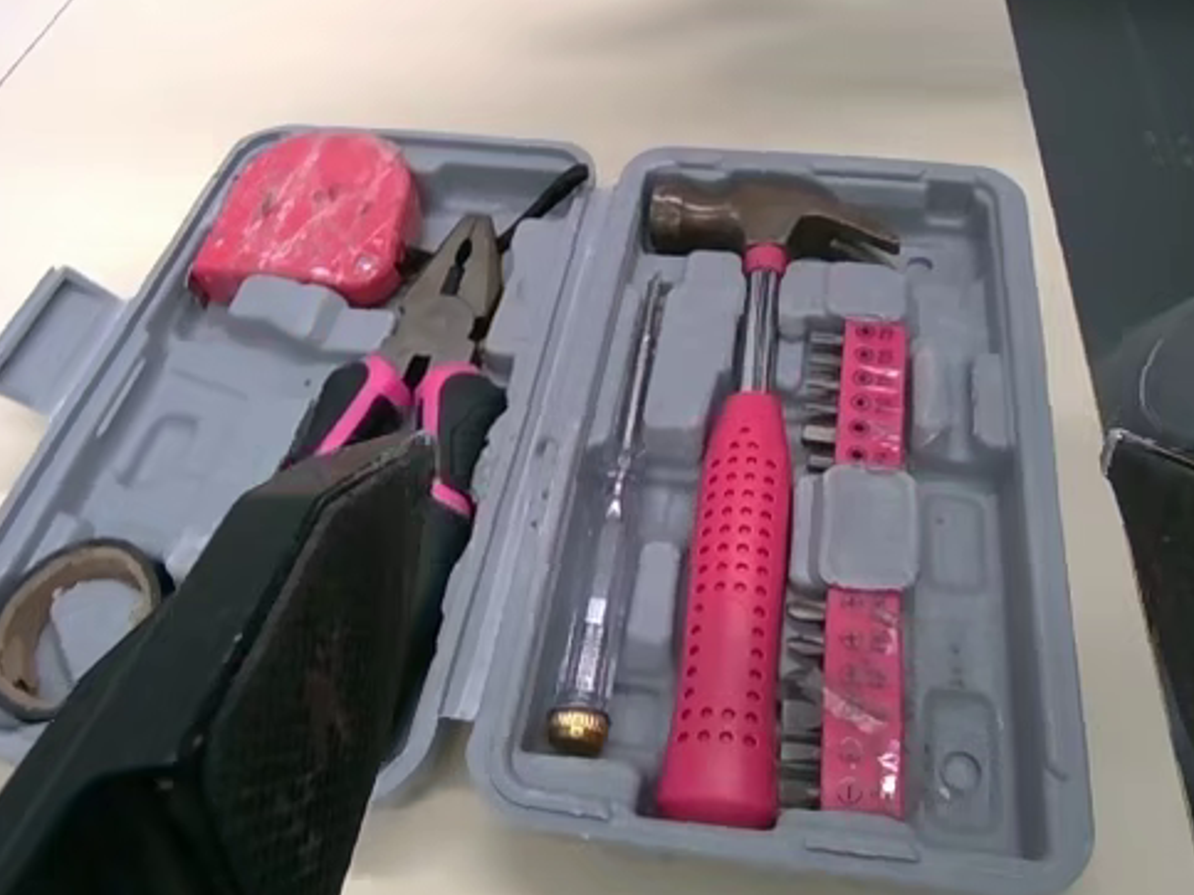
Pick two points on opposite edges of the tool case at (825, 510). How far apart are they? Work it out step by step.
Real size ≈ 13.3 cm
Edges: (481, 464), (1061, 543)
Apparent size = sqrt((1061 - 481)^2 + (543 - 464)^2) = 585 px
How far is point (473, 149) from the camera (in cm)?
30.7
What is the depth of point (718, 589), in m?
0.211
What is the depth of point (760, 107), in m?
0.345
